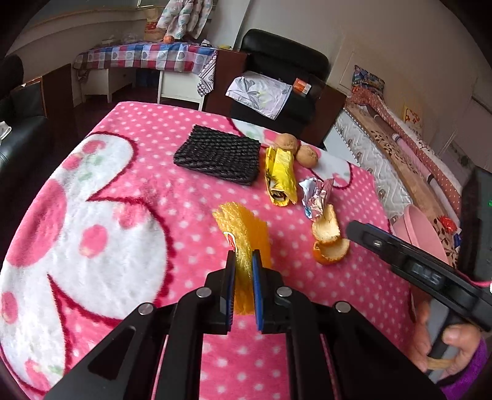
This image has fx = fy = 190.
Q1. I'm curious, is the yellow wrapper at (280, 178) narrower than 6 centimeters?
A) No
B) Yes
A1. B

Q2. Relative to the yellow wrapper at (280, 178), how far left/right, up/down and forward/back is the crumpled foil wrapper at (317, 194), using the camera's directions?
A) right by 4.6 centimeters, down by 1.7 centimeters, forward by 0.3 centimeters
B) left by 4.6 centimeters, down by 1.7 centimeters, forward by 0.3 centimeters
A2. A

